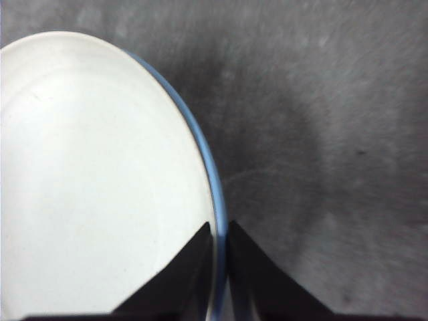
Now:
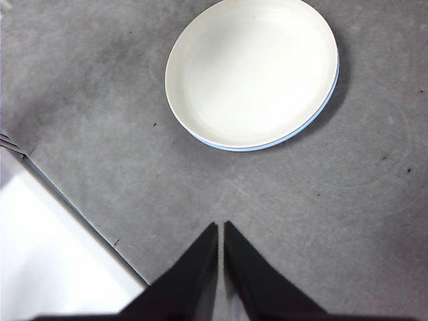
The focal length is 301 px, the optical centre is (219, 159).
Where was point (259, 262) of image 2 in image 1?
on the gripper
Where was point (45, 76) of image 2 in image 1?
out of view
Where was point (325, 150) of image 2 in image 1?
hidden
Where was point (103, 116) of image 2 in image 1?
out of view
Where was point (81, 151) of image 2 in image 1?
out of view
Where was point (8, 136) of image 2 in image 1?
out of view
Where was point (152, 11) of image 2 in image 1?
out of view
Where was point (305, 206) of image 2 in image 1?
out of view
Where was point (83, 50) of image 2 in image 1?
out of view
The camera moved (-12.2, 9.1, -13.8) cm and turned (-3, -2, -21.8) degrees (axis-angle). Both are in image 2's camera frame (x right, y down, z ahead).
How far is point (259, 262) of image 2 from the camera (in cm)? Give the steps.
Match in image 1: it moves with the camera, so can't triangulate
Estimated depth ≈ 8.8 cm
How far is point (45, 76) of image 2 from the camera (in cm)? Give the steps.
Match in image 1: out of view, so can't triangulate
Estimated depth ≈ 51.6 cm
